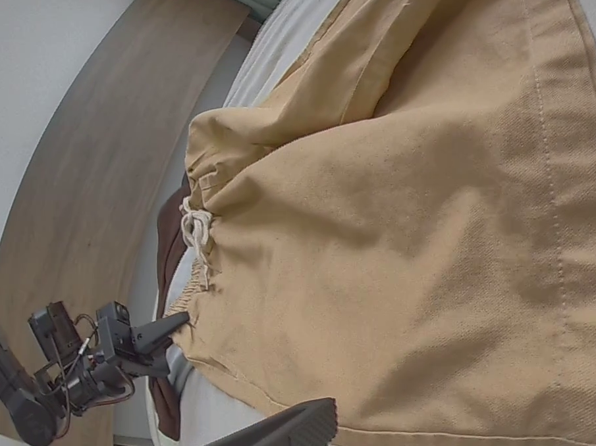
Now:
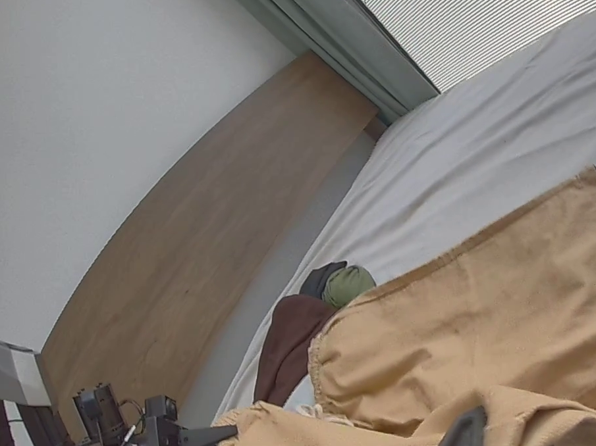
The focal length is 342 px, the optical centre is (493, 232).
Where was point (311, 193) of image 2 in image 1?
[193, 107]
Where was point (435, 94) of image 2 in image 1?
out of view
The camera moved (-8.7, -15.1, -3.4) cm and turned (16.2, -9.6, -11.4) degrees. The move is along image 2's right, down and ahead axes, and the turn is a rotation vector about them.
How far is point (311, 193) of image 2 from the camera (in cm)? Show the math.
Same point in image 1: (193, 107)
Lens distortion: too large to triangulate
Estimated depth ~ 107.6 cm
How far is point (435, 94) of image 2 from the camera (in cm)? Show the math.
Same point in image 1: out of view, so can't triangulate
Estimated depth ~ 129.2 cm
